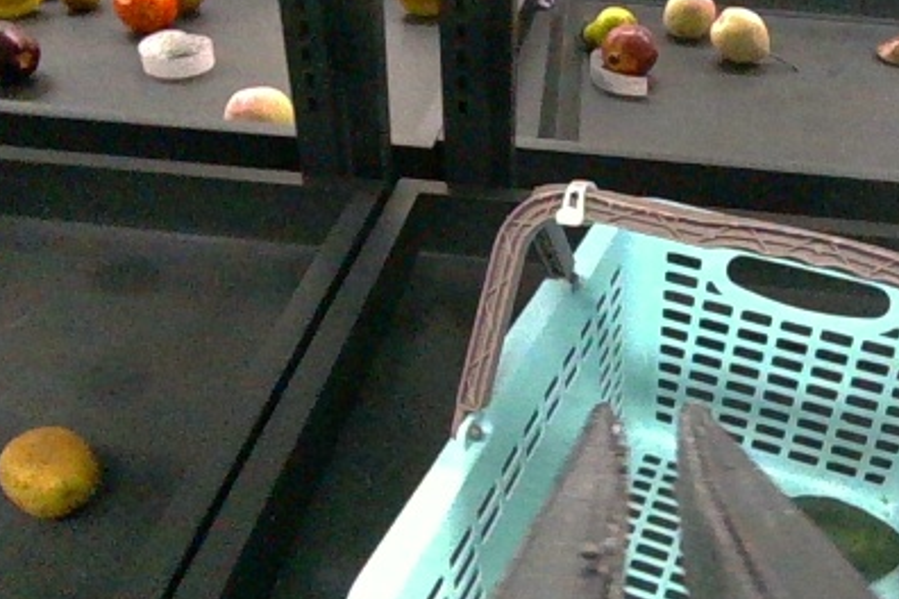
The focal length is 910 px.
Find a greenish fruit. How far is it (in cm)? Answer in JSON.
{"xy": [46, 470], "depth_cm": 62.7}
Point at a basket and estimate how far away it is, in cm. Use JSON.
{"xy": [822, 384], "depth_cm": 64.9}
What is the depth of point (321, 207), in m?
0.92
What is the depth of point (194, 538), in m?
0.55
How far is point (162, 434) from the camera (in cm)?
70.7
